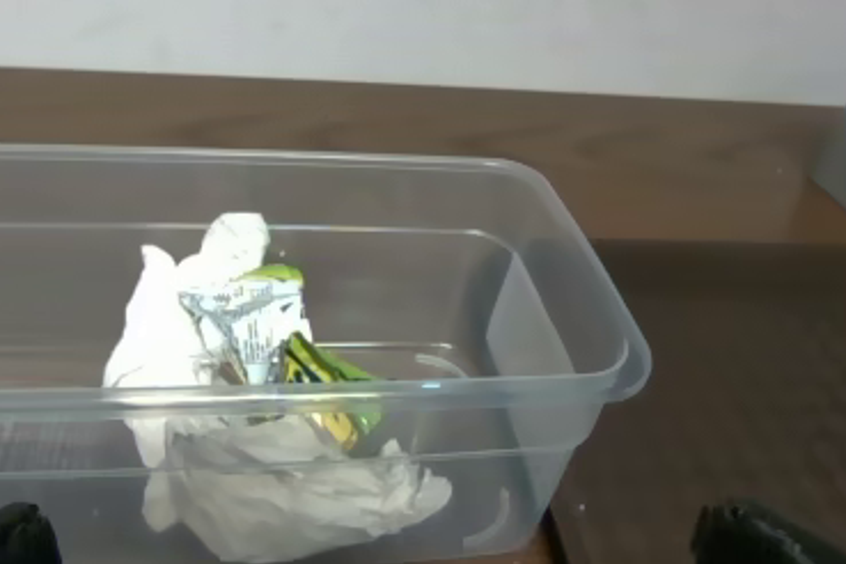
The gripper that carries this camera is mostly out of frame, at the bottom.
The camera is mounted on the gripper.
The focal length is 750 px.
| the tub at (551,322) left-right relation to gripper | right |
| fingertips to the tub at (551,322) along approach axis (millimetres) | 173 |
